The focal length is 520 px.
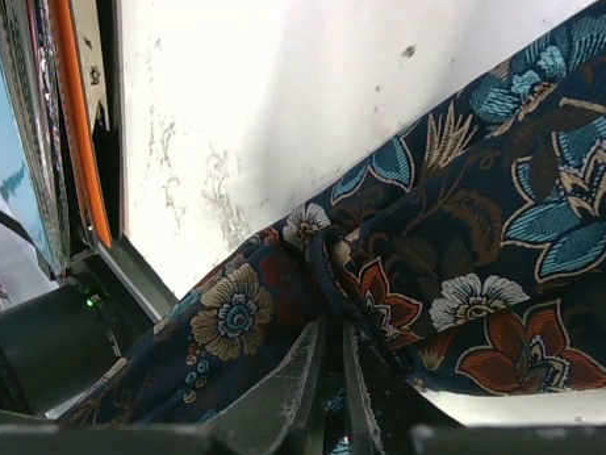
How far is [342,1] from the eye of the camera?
0.400 feet

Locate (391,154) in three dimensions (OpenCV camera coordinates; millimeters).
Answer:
(21, -17, 120)

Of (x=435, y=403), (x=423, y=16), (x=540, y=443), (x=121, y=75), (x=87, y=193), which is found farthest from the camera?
(x=87, y=193)

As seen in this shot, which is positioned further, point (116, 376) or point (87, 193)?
point (87, 193)

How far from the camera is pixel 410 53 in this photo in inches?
4.44

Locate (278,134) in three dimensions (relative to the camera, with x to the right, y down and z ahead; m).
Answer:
(-0.007, -0.027, 0.156)

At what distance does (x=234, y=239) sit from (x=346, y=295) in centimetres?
7.3

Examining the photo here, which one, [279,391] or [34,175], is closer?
[279,391]

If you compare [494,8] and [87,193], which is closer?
[494,8]

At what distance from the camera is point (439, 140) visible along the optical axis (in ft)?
0.358

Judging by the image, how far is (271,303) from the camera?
137 millimetres

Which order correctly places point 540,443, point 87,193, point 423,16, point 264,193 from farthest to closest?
point 87,193
point 264,193
point 423,16
point 540,443

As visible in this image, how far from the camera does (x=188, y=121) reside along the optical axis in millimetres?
190

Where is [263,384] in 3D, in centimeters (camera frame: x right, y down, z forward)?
(-0.7, 3.0, 9.7)

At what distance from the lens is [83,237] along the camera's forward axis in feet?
0.910

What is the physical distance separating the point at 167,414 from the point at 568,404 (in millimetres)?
95

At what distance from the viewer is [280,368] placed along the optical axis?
0.345 ft

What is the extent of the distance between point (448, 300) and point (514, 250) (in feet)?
0.070

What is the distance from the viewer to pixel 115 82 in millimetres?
221

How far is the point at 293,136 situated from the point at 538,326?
8.5cm

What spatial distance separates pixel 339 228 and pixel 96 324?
21.0 centimetres

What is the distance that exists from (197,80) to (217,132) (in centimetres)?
1.8

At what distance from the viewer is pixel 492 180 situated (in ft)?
0.321
